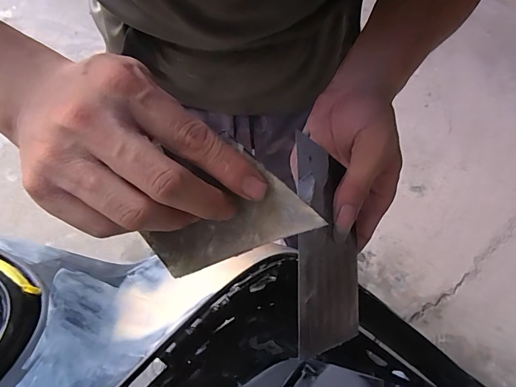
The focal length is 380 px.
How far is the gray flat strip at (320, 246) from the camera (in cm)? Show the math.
Opposite edges: (307, 135), (310, 357)
Physical size: about 15.6 cm
Size in pixels = sqrt((310 - 307)^2 + (357 - 135)^2) = 222 px
Depth = focal length * physical size / size in pixels = 380 * 15.6 / 222 = 26.7 cm
